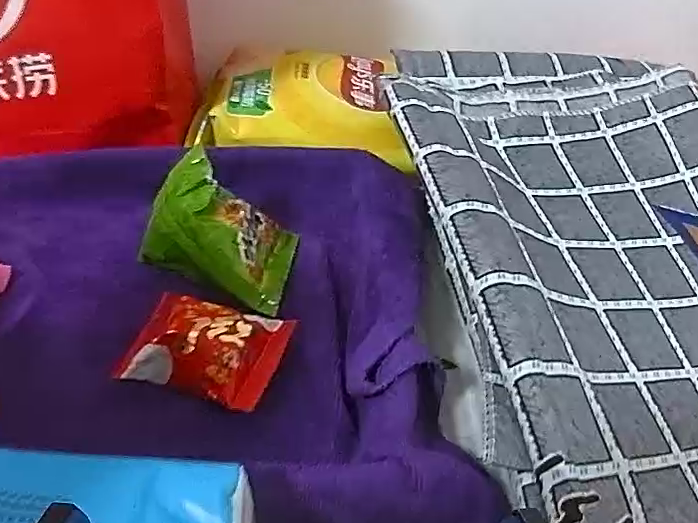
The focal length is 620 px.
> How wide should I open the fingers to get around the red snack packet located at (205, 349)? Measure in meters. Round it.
0.04 meters
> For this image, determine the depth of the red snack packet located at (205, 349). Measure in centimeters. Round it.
25 centimeters
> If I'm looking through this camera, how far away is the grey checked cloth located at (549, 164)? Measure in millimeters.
330 millimeters
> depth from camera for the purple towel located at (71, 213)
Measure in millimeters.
348 millimeters
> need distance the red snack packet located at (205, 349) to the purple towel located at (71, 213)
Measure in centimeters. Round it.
16 centimeters
